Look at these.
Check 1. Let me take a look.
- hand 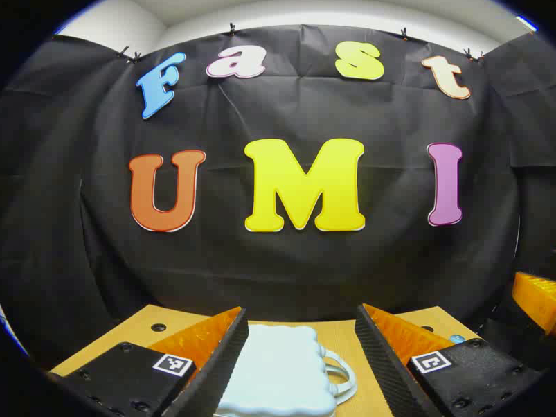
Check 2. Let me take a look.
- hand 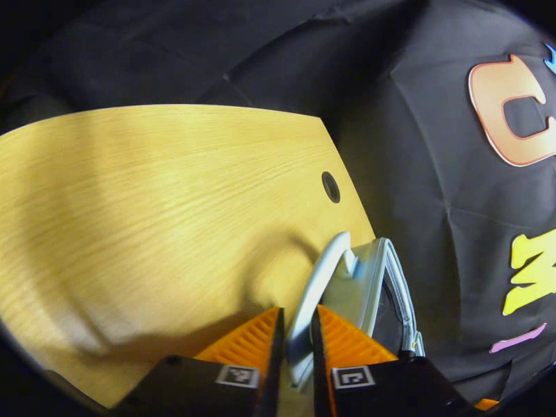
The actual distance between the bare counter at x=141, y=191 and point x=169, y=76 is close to 40.2 cm.
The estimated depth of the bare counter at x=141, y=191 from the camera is 9.2 cm.
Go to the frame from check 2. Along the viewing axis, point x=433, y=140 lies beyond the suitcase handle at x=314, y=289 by 18.9 cm.
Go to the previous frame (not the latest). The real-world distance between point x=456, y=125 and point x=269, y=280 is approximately 83.7 cm.
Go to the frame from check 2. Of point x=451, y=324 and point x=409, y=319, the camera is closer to point x=409, y=319.
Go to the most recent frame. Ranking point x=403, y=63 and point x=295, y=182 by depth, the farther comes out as point x=403, y=63.
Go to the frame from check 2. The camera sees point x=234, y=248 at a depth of 13.0 cm.
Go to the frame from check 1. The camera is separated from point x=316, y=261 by 57.9 cm.
